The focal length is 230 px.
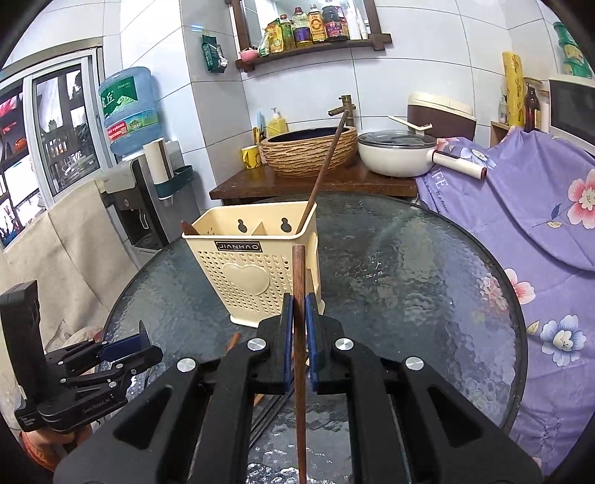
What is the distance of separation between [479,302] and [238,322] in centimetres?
36.6

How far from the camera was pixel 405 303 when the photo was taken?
0.292 m

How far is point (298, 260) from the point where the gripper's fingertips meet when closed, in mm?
25

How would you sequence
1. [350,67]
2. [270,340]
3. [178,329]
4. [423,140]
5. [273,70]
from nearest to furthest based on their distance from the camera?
[270,340] → [178,329] → [423,140] → [350,67] → [273,70]

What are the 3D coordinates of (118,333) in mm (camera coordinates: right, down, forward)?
(-342, 179, 309)

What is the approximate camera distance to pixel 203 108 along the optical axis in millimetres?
803

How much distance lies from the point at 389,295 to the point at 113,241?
3.973 feet

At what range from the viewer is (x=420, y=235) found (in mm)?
421

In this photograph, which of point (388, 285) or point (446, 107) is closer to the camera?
point (388, 285)

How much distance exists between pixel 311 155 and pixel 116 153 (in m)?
0.863

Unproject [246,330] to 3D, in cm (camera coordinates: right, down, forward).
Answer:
(-7.3, 12.9, 30.3)

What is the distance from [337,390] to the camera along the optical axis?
67 millimetres

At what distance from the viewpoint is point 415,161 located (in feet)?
1.979

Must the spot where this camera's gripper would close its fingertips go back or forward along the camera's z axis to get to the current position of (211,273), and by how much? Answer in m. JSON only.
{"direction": "forward", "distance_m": 0.128}

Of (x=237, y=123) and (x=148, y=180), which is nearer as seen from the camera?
(x=148, y=180)

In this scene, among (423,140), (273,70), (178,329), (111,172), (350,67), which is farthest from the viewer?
(273,70)

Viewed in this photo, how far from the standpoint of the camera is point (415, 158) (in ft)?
1.956

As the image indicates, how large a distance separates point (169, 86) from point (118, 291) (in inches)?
40.47

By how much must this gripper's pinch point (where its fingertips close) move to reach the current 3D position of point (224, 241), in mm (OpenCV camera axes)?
(-73, -35, 89)

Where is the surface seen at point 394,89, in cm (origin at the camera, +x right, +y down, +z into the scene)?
(45.1, -69.9, 82.8)

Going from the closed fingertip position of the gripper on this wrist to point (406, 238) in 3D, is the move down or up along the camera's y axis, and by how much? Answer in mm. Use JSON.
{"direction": "up", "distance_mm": 39}

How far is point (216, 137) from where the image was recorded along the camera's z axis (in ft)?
2.996

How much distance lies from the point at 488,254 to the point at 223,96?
1167mm

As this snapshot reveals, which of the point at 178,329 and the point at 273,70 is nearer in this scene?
the point at 178,329

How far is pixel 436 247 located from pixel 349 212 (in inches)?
9.18

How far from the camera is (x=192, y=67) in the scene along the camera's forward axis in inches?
26.77

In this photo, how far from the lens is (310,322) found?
0.095 meters
